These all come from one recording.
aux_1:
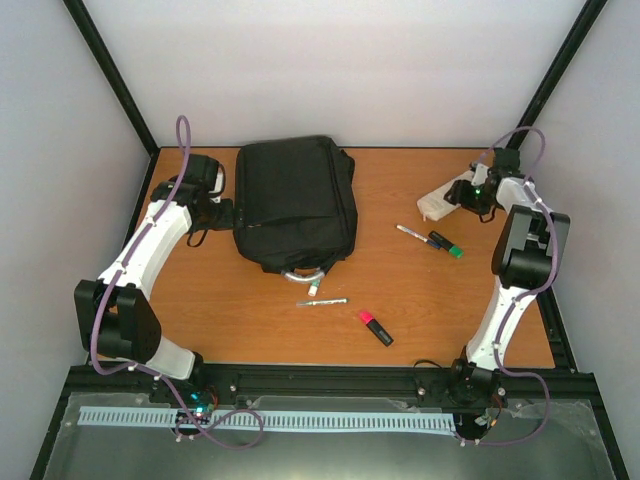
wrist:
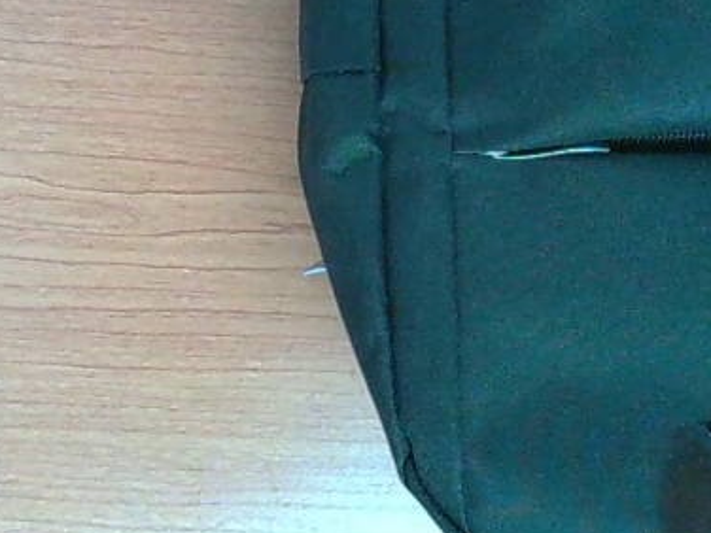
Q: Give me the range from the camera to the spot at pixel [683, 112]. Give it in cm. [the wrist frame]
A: 18.4 centimetres
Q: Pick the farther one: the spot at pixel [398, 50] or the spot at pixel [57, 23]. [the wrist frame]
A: the spot at pixel [57, 23]
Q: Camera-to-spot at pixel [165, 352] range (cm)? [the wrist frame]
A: 24.9 centimetres
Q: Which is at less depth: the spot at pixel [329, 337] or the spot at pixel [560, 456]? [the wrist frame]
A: the spot at pixel [560, 456]
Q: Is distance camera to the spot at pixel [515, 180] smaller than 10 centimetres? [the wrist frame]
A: no
